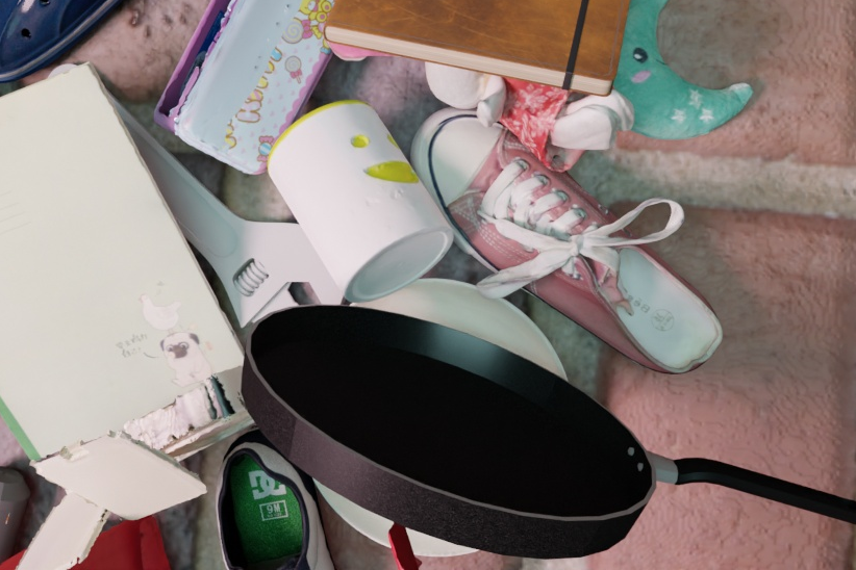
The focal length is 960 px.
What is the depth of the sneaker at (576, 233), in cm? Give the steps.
Edge pixels: (409, 158), (716, 315)
True size across the line of sight ≈ 21.9 cm
Apparent size = √((716 − 409)² + (315 − 158)²) = 345 px
Depth = focal length × true size ÷ apparent size = 960 × 21.9 ÷ 345 = 60.9 cm
